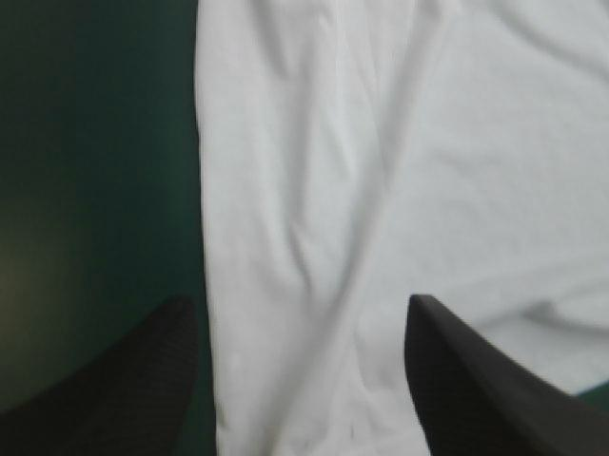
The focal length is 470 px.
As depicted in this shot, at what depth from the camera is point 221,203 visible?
0.865 feet

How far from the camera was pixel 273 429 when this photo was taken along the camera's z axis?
0.266 meters

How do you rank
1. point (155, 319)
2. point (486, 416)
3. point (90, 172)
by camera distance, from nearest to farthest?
point (486, 416) < point (155, 319) < point (90, 172)

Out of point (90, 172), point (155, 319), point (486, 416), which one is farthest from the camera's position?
point (90, 172)

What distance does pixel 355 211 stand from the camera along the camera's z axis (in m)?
0.285

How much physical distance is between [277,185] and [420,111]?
0.339ft

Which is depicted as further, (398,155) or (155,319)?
(398,155)

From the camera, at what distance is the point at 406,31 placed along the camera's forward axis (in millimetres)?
302

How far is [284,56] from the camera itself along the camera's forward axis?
28.8 centimetres

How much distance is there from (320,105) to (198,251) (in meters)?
0.114

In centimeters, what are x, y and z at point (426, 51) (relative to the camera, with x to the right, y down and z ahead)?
(8.1, -9.8, 30.3)

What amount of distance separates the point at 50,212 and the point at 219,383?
5.23 inches

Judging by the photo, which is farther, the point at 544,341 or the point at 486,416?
the point at 544,341

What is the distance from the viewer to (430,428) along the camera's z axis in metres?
0.103

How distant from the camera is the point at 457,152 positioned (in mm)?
301

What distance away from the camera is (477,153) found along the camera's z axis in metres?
0.304

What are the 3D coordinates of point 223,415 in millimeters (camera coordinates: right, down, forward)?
(-43, 118, 264)

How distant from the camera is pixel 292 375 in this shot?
27.0cm

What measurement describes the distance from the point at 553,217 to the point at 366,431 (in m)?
0.180

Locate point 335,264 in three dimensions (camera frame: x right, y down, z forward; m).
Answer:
(0.021, 0.036, 0.279)

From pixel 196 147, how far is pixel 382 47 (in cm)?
13.2

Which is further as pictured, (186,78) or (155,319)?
(186,78)

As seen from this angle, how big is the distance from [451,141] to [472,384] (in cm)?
24.2
